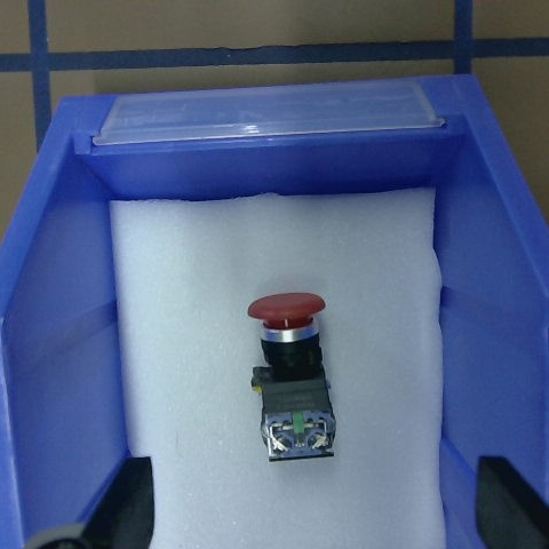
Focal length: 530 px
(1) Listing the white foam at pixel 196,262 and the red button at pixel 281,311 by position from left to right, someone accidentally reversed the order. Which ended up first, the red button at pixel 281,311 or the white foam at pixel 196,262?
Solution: the red button
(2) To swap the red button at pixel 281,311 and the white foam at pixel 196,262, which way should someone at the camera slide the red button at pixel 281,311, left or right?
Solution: left
